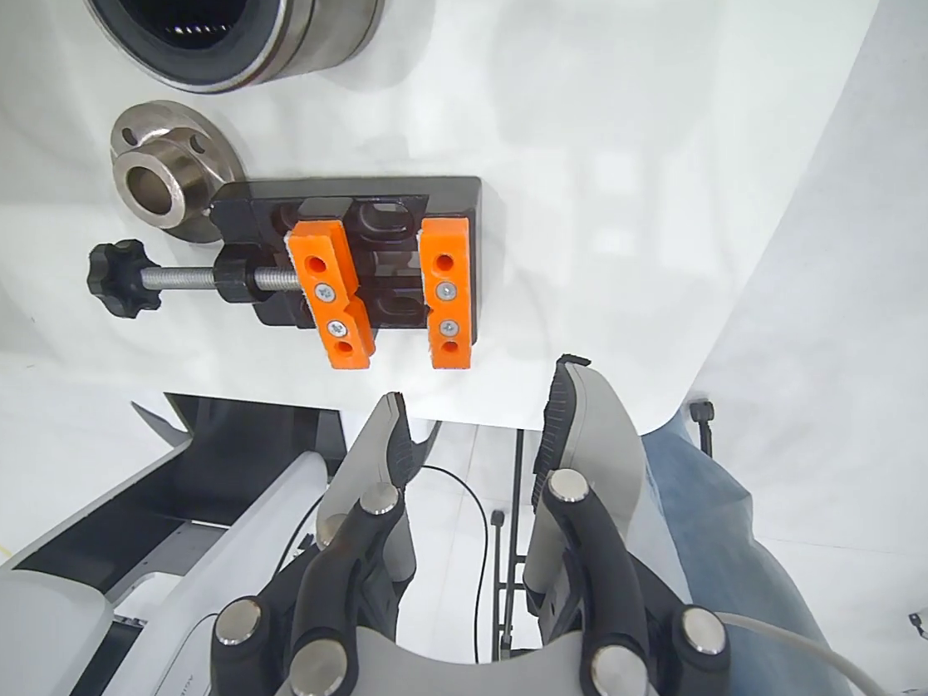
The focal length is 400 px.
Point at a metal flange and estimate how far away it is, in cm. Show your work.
Position in the image: (161, 175)
Opposite edges: (148, 224), (198, 112)
Size in the image = √((198 − 148)² + (224 − 112)²) = 123 px
True size ≈ 4.9 cm
Depth = focal length × true size ÷ size in the image = 400 × 4.9 ÷ 123 = 15.9 cm
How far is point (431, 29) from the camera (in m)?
0.13
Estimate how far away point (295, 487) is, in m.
0.58
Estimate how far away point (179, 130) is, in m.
0.15
